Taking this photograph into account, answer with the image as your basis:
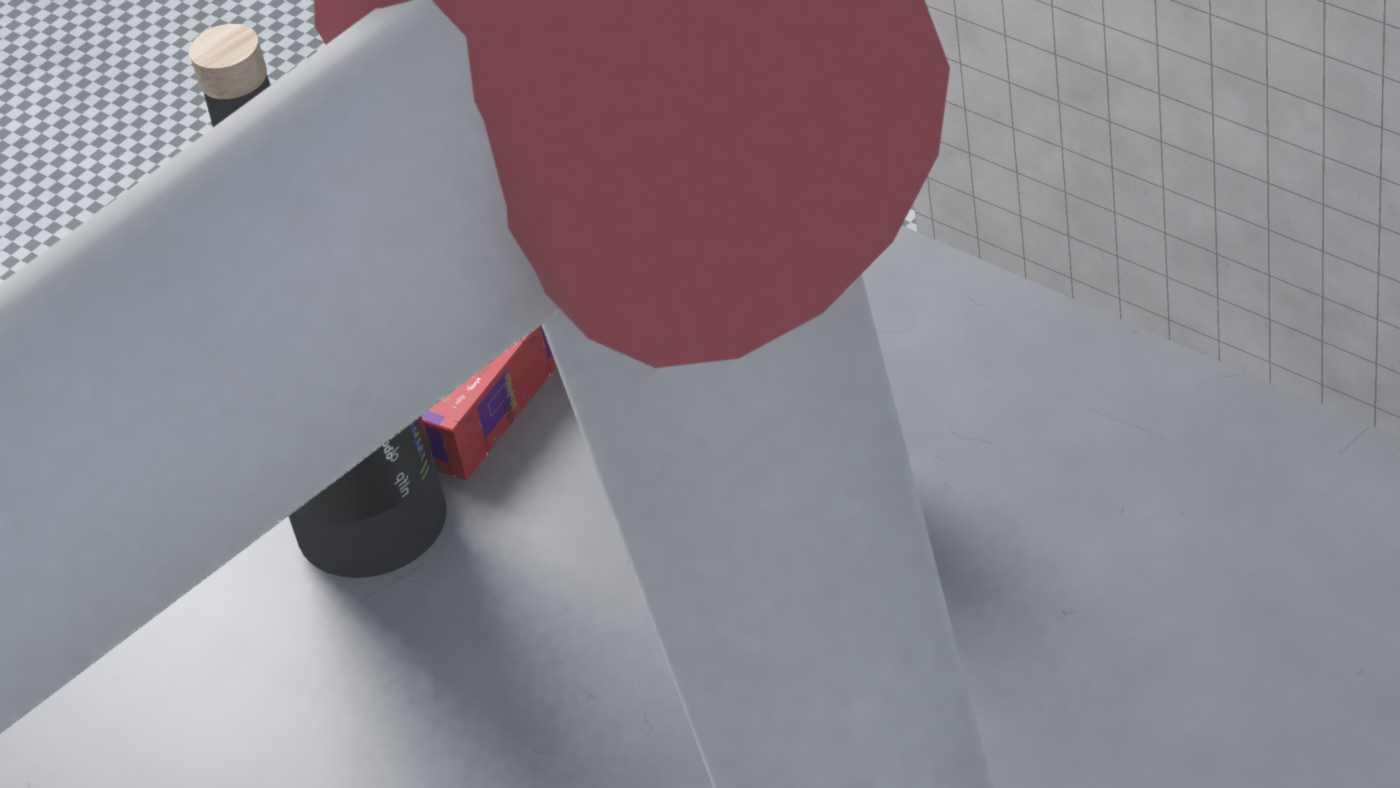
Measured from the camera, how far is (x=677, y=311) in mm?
650

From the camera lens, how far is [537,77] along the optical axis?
61.7 centimetres

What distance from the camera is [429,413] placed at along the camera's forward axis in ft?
5.015

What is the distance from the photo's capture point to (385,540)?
149.2 centimetres

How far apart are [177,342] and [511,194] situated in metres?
0.074

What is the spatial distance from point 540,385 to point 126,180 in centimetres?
137.7

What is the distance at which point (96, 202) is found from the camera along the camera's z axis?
2.853 meters

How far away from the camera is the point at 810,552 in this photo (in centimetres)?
74.7

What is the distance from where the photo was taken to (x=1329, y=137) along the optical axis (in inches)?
74.69

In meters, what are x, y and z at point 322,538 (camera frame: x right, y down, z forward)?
(-0.182, 0.070, 1.492)

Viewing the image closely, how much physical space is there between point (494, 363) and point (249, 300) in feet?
3.034

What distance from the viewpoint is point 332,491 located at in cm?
146.4

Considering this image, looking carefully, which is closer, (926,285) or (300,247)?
(300,247)

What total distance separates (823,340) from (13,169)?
2305mm

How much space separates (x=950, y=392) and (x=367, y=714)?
332mm

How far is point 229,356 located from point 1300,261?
1.448 metres

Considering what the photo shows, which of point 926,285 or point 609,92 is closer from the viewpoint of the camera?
point 609,92

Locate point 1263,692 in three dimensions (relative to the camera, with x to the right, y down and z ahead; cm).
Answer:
(25.2, 13.3, 138.2)

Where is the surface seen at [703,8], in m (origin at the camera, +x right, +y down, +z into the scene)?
(0.001, -0.075, 0.606)

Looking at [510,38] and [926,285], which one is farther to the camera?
[926,285]

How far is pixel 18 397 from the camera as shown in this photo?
0.619m
